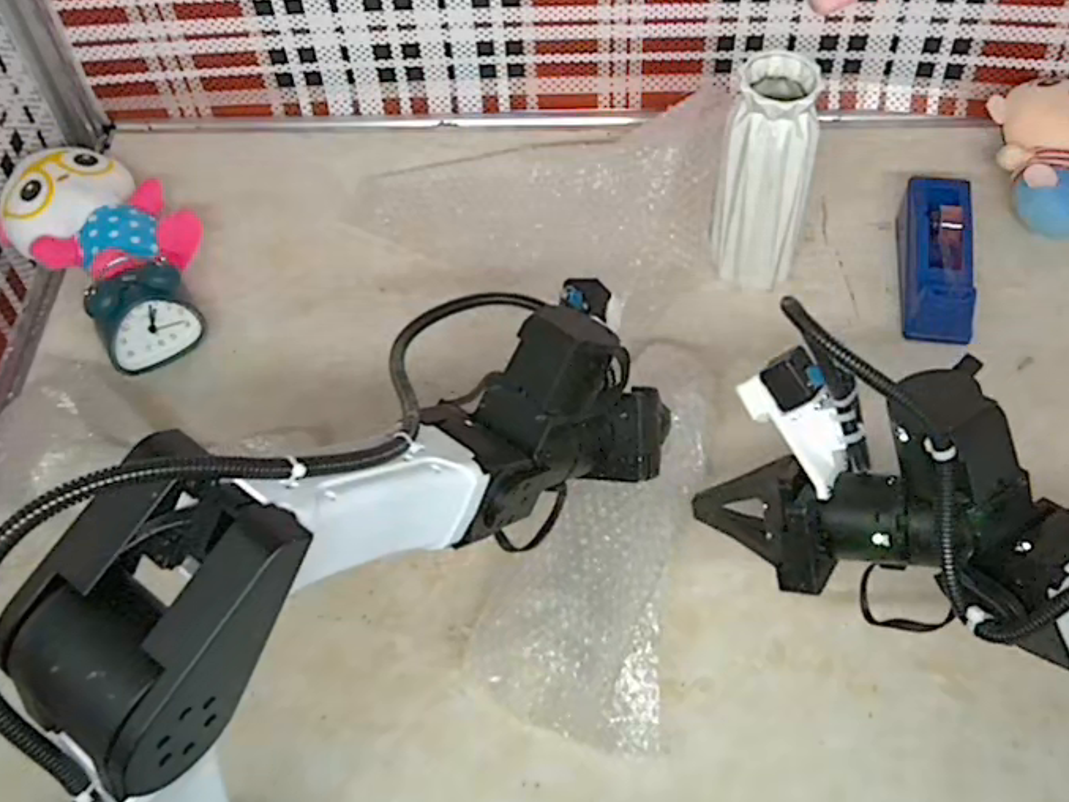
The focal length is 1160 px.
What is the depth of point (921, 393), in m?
0.701
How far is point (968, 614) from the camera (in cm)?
64.4
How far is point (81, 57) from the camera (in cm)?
120.4
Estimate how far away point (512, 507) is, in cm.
70.5
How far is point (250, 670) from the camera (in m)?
0.504
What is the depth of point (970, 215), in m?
1.084
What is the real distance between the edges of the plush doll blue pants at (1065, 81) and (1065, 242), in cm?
16.3
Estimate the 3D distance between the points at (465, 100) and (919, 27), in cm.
49.3
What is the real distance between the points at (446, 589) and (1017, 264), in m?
0.625
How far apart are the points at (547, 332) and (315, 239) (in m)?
0.478
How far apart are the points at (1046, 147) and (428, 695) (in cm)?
76.6
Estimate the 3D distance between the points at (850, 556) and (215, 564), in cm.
44.9
